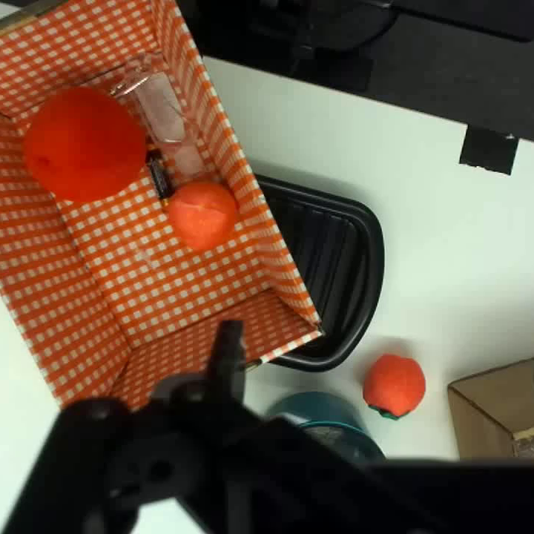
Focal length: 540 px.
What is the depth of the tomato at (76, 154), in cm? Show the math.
Real size ≈ 8.1 cm
Edge pixels: (44, 187), (124, 107)
Size in the image = sqrt((124 - 44)^2 + (187 - 107)^2) = 113 px
Depth = focal length * real size / size in the image = 540 * 8.1 / 113 = 38.7 cm
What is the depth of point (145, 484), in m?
0.114
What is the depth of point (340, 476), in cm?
8.4
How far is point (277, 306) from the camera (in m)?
0.419
